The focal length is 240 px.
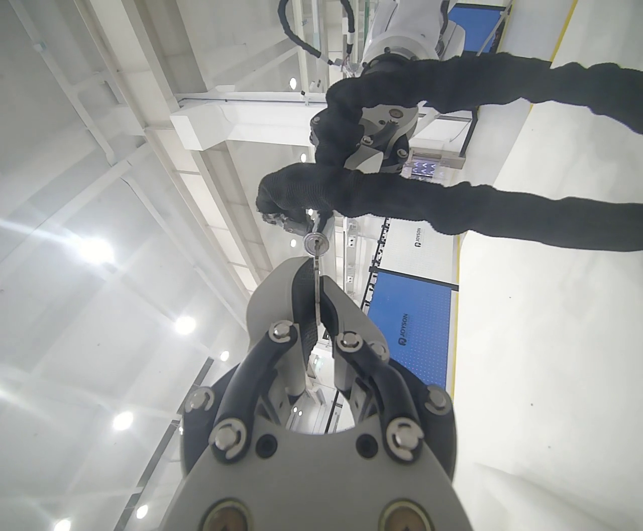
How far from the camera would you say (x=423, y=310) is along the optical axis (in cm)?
281.6

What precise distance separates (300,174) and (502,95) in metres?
0.111

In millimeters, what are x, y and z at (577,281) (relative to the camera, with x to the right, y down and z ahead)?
(279, 4, 238)

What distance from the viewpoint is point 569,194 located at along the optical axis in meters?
0.281

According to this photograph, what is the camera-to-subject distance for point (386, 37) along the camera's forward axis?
8.60 inches

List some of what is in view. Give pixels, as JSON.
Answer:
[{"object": "round silver keyhole", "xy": [317, 245]}, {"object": "cable", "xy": [451, 212]}, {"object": "thin blade", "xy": [317, 294]}]

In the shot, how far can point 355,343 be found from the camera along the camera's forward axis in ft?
0.283

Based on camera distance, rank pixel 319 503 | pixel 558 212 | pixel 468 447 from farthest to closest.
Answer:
pixel 468 447 > pixel 558 212 > pixel 319 503

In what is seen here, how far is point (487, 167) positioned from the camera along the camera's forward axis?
2930 mm

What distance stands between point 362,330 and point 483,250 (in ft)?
1.929

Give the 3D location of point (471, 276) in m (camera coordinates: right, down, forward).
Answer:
(0.376, -0.003, 0.579)

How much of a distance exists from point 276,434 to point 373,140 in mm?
187

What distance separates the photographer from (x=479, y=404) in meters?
0.383

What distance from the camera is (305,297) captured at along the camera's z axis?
118 mm

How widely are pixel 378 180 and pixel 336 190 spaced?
2.0cm

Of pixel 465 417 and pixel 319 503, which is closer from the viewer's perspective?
pixel 319 503

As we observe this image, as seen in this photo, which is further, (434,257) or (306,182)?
(434,257)

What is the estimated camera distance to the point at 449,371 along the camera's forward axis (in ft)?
8.078
